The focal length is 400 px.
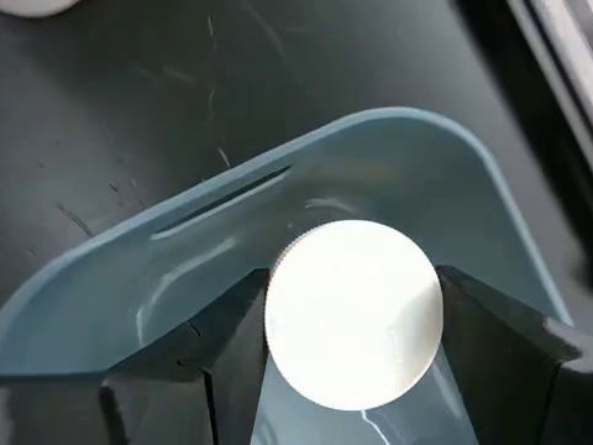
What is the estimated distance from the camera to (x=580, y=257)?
0.691 ft

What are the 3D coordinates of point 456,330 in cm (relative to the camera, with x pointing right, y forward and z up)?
(3.6, 8.8, -2.4)

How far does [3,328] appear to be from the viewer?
9.1 centimetres

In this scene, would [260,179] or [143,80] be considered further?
[143,80]

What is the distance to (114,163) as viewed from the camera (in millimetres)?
174

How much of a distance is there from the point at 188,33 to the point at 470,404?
0.180 metres

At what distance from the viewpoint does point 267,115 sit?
186 millimetres

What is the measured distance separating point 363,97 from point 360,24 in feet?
0.122

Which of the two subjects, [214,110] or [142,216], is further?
[214,110]

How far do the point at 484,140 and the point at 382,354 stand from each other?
0.156m

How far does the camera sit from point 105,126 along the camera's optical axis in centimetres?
17.4

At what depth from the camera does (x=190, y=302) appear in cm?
17.4

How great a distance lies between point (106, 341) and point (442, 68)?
19.9 cm

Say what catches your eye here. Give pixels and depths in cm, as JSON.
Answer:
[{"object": "blue bin", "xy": [487, 197], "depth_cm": 11.9}]

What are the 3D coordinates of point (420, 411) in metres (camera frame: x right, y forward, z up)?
(0.059, 0.187, -0.090)

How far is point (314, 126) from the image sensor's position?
0.190m

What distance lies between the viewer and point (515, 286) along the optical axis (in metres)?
0.128
